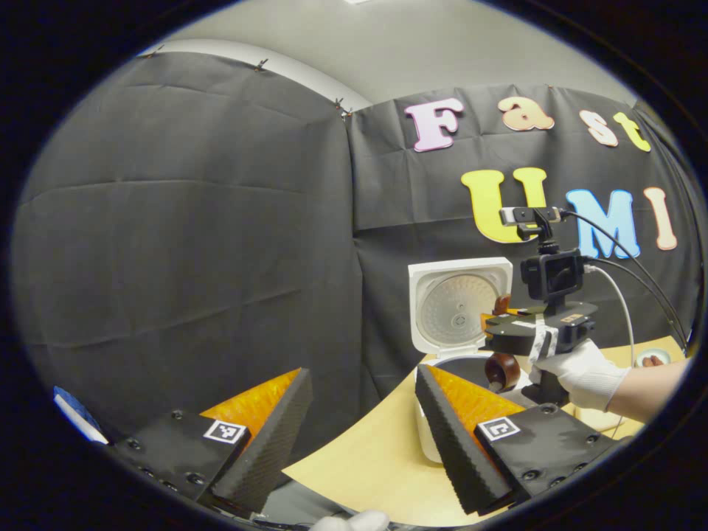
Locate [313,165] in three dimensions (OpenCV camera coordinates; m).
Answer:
(-0.184, -0.503, 0.950)

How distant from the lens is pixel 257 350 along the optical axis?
668 mm

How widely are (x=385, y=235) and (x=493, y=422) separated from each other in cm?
104.9

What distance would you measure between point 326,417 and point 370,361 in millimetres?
409

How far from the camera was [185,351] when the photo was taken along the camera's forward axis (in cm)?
48.3

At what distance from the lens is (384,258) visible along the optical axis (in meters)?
1.09

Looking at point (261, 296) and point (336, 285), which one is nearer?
point (261, 296)

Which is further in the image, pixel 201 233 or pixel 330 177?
pixel 330 177

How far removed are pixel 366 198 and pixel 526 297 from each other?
2.961ft

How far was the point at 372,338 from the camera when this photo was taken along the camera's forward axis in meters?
1.14

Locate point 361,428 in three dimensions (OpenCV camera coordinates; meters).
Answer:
(0.013, 0.440, 0.436)

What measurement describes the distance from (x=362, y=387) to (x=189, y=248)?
3.533ft

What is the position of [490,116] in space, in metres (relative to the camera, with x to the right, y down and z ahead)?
(0.642, -0.815, 0.760)

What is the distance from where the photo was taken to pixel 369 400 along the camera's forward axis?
3.632 feet

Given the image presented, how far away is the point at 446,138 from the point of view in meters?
0.91

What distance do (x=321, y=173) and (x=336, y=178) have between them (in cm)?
10.0

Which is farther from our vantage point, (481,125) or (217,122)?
(481,125)

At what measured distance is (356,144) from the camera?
115.4 cm

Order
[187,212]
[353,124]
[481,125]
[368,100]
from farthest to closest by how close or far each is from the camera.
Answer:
[368,100] → [353,124] → [481,125] → [187,212]

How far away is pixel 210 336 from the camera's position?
0.56 meters

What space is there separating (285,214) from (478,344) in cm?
79.9

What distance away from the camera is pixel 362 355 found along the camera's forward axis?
3.725ft

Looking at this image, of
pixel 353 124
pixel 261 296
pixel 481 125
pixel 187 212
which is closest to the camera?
pixel 187 212
